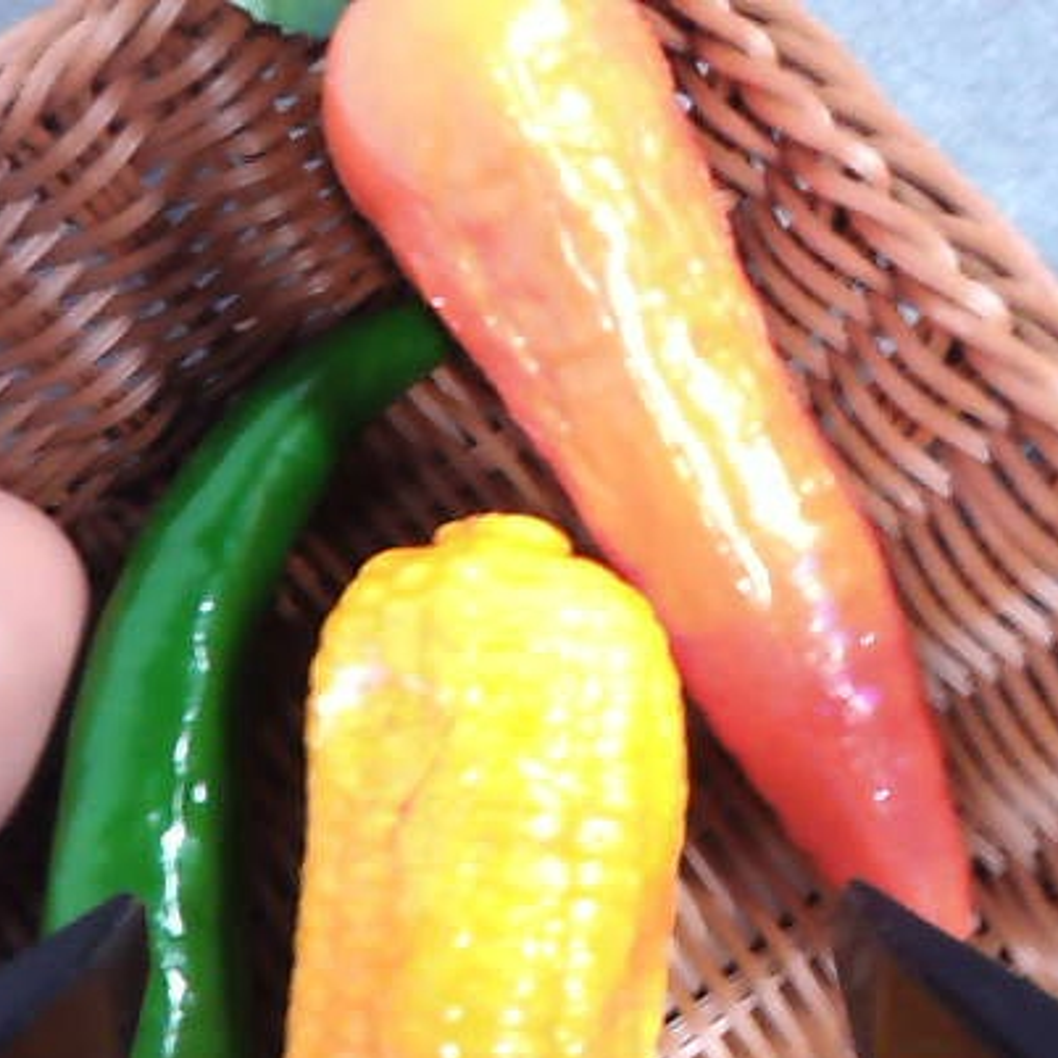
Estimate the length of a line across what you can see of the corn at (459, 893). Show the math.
True span ≈ 4.4 cm
Edges: (303, 882), (671, 910)
Apparent span = √((671 − 303)² + (910 − 882)²) = 369 px
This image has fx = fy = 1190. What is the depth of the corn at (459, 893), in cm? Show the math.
Distance = focal length × true span ÷ apparent span = 1190 × 4.4 ÷ 369 = 14.2 cm
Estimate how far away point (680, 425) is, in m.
0.145
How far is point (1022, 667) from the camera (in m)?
0.157
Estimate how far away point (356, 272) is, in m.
0.190
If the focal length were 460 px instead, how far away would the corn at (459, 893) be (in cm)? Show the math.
Distance = focal length × true span ÷ apparent span = 460 × 4.4 ÷ 369 = 5.5 cm
